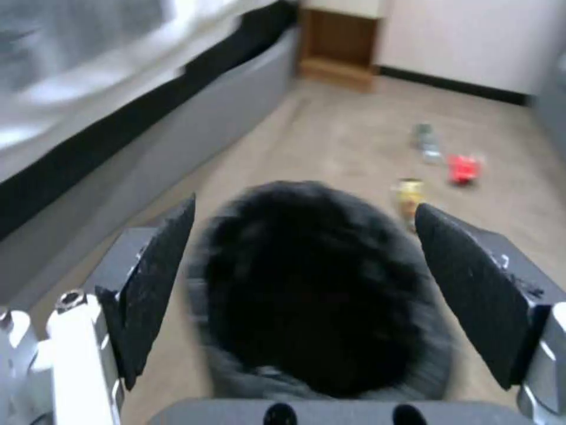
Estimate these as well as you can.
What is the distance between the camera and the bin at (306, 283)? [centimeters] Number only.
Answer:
45
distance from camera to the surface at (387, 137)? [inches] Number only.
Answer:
47
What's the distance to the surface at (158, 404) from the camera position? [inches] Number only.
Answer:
18
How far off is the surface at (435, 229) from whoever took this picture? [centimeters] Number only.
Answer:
12
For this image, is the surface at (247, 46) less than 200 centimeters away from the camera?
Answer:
yes
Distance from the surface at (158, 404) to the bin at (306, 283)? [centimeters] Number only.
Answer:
27
